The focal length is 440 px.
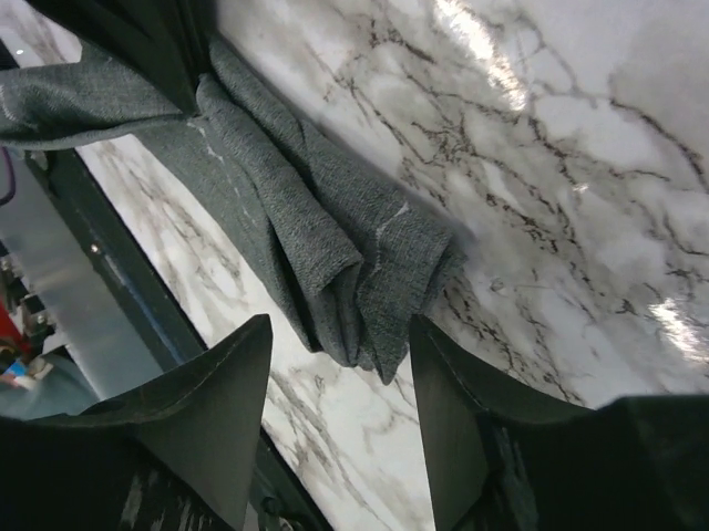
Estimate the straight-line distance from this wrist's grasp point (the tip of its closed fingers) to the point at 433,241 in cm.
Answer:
4.4

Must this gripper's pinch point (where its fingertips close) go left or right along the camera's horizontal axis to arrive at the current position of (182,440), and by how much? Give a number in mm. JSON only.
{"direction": "left", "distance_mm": 24}

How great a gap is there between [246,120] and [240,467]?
0.140m

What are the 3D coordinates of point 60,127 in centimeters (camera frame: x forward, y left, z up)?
(21.1, 14.6, 6.9)

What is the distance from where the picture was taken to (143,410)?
0.071m

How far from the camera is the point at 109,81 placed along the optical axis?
7.94 inches

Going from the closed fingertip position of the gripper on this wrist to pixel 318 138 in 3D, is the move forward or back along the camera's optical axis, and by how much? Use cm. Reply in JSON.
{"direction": "forward", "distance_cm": 2.9}

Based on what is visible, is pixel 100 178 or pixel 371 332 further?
pixel 100 178

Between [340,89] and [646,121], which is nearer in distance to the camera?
[646,121]

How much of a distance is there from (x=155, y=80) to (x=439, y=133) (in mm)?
134

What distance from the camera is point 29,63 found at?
13.91 inches

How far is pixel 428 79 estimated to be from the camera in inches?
5.71

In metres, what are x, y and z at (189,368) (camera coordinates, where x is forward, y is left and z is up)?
(0.097, 0.038, -0.023)

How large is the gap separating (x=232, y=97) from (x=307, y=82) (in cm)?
3.9

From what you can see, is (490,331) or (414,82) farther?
(490,331)

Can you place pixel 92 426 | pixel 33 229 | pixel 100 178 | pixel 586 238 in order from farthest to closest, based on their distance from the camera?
pixel 33 229 > pixel 100 178 > pixel 586 238 > pixel 92 426

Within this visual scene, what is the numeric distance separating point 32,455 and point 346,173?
0.464 ft

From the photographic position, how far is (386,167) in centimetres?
17.1

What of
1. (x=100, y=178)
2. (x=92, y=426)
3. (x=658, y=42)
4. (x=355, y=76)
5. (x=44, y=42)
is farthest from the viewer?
(x=100, y=178)

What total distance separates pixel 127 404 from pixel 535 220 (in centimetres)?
12.5

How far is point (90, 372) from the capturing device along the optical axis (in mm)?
756

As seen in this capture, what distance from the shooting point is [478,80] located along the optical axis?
13.5 centimetres

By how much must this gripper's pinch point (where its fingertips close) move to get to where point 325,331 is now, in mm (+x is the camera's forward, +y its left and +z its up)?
(22, 7, -5)

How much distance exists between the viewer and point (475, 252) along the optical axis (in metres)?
0.162

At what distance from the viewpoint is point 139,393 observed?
0.273 feet

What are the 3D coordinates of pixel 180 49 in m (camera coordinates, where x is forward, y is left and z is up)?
(0.180, 0.074, 0.091)

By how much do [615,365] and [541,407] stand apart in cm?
9.6
